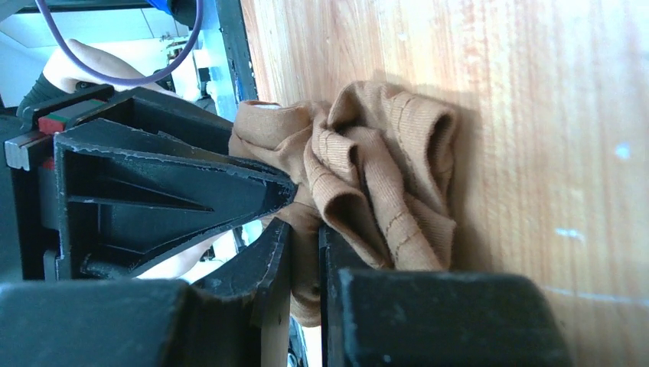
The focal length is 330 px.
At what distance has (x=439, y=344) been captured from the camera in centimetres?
2.9

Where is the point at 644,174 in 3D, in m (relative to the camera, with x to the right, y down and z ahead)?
(0.040, -0.001, 0.040)

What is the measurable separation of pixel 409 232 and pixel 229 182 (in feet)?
0.256

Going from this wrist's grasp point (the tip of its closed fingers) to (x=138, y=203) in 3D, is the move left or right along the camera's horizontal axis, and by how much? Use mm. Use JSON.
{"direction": "left", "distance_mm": 65}

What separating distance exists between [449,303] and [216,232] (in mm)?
123

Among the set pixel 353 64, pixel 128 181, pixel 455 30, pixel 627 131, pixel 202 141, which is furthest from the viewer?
pixel 202 141

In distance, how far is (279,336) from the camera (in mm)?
90

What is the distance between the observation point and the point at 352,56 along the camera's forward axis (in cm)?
10.5

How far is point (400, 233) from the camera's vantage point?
3.12 inches

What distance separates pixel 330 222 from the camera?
9.3 centimetres

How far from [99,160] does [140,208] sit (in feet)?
0.078

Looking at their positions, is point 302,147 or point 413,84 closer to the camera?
point 413,84

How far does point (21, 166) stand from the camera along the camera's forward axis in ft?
0.368

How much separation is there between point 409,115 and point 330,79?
0.183 feet

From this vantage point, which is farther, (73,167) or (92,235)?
(92,235)

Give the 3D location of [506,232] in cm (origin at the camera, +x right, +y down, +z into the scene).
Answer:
(3.5, 1.0, 6.2)

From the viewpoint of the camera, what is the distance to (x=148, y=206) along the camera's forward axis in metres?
0.128

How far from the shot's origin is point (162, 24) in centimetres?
354.3

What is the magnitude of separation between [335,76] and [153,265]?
0.111 m

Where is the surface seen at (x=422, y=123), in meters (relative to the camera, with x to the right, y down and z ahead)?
(0.022, -0.013, 0.073)

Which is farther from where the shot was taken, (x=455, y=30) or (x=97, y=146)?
(x=97, y=146)

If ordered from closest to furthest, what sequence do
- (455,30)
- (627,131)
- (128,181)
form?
(627,131) < (455,30) < (128,181)

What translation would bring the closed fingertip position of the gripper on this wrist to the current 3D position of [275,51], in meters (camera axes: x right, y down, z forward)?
(-0.020, -0.093, 0.041)

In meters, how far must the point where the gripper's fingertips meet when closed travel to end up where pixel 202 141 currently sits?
0.061

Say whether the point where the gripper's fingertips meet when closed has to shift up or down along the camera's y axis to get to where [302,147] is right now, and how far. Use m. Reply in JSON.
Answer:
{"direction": "up", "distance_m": 0.031}

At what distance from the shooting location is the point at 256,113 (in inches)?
5.00
